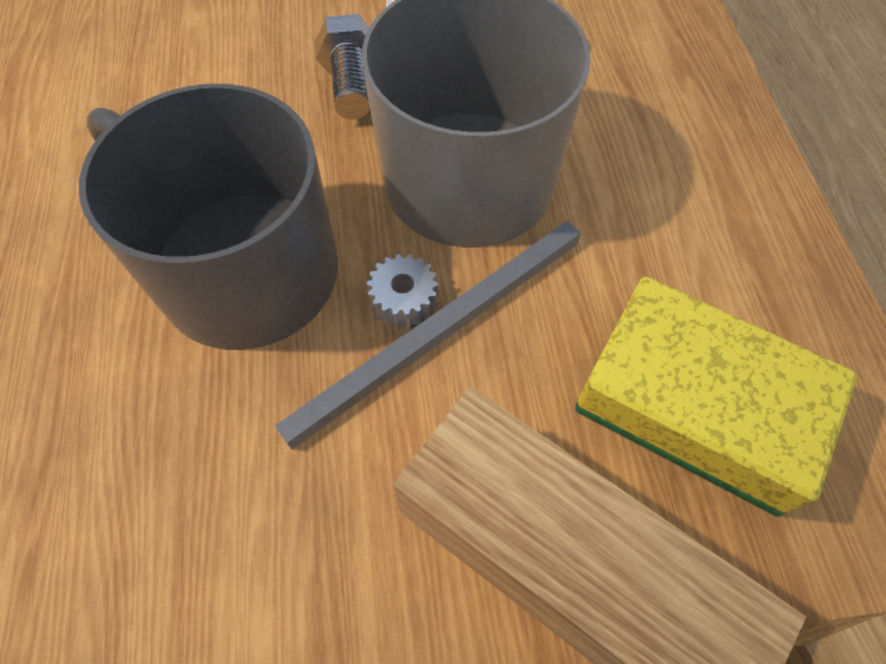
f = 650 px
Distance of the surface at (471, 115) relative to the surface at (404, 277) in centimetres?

11.6

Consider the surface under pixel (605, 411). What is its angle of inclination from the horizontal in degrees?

89

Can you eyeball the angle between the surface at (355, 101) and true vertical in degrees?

0

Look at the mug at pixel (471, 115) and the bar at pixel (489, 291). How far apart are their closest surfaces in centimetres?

1.2

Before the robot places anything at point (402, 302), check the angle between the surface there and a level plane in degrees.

0

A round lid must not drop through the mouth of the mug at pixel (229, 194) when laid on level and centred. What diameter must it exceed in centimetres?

8.4

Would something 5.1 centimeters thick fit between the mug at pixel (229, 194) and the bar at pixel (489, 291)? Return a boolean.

False

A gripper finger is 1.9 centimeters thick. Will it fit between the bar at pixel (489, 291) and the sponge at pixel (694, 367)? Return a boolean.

True

